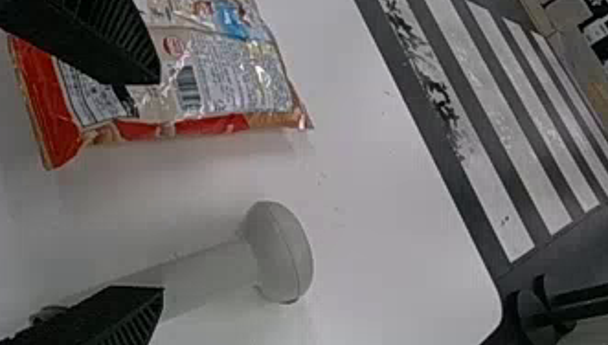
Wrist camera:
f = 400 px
Does the grey plastic handheld scanner at 278,248 lie farther from the camera than pixel 232,160?
A: Yes
B: No
B
Does pixel 454,237 lie farther from the camera than pixel 428,342?
A: No
B: Yes
B
Does pixel 138,222 lie farther from the camera than pixel 371,246?
A: Yes
B: No
B
Does pixel 8,134 lie farther from the camera than pixel 498,105?
A: No
B: Yes
A
what is distance between pixel 138,222 and the grey plastic handheld scanner at 278,248
A: 97 millimeters
B: 151 millimeters
C: 62 millimeters
A
